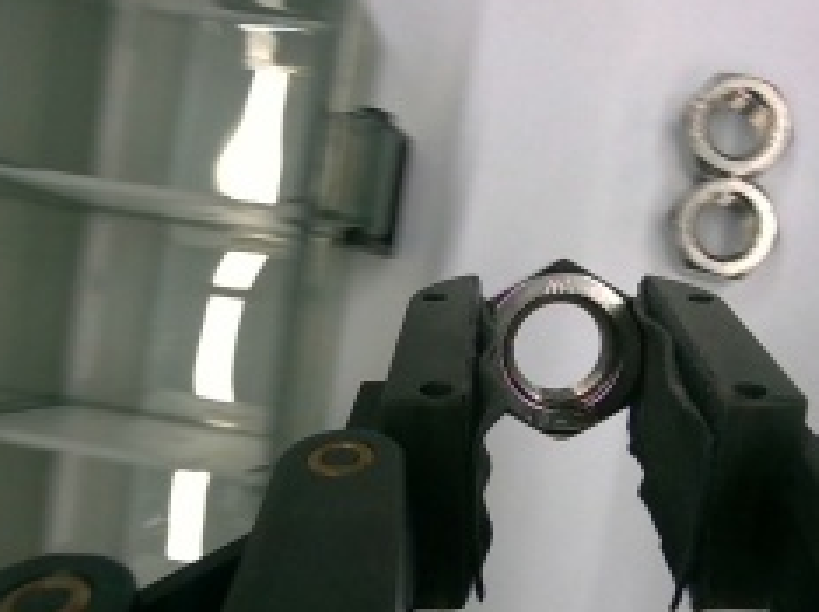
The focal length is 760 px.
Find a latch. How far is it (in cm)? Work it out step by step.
Location: (362, 173)
Edges: (356, 247), (371, 111)
Apparent size = √((371 - 356)² + (247 - 111)²) = 137 px
Actual size ≈ 2.6 cm
Distance from the camera = focal length · actual size / apparent size = 760 · 2.6 / 137 = 14.4 cm
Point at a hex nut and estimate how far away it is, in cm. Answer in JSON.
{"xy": [565, 347], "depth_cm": 17.3}
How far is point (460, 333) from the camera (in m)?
0.09
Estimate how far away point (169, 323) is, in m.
0.18
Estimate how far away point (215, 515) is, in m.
0.18
